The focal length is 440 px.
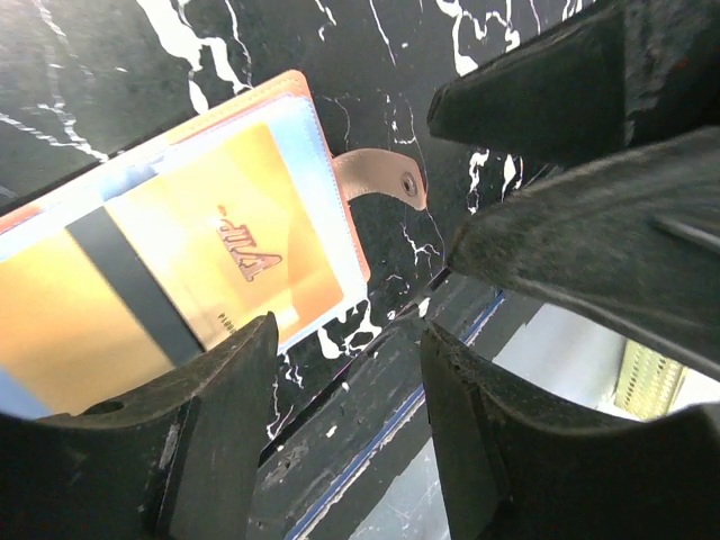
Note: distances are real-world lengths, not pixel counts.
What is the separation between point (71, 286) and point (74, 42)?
6.9 centimetres

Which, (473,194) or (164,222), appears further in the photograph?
(473,194)

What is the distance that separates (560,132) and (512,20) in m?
0.165

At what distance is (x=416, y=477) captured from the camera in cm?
34.4

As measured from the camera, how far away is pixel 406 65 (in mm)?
210

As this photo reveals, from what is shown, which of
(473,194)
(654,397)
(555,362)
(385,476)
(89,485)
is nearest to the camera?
(89,485)

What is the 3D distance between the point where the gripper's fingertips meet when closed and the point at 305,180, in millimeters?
65

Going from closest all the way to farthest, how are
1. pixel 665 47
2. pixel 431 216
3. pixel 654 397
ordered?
pixel 665 47, pixel 431 216, pixel 654 397

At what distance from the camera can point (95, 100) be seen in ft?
0.422

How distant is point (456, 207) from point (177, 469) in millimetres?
235

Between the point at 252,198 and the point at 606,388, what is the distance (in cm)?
77.4

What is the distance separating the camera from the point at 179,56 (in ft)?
0.462

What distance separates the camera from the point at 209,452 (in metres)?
0.083

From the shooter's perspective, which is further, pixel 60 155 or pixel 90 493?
pixel 60 155

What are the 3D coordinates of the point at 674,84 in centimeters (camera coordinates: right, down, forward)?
(8.9, -5.2, 12.0)

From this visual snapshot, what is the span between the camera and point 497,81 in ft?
0.407

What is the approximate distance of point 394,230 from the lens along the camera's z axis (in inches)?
9.36

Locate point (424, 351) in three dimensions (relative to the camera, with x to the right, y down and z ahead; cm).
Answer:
(2.3, 2.5, 13.9)

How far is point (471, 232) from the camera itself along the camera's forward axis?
8.3 centimetres

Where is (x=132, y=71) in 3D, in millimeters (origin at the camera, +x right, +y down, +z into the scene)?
(-67, -61, 133)

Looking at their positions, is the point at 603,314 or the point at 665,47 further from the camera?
the point at 665,47

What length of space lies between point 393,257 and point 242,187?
10.6 centimetres

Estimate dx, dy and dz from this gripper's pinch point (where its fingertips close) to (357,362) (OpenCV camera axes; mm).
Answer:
(5, 33, 104)

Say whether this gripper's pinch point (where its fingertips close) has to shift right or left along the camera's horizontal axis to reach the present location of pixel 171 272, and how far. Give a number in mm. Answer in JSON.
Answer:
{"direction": "left", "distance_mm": 60}

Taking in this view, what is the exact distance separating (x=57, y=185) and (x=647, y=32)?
168 mm

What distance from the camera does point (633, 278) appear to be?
0.085 m

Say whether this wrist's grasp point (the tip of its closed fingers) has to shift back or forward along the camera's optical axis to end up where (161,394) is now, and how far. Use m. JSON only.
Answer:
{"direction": "back", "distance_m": 0.067}
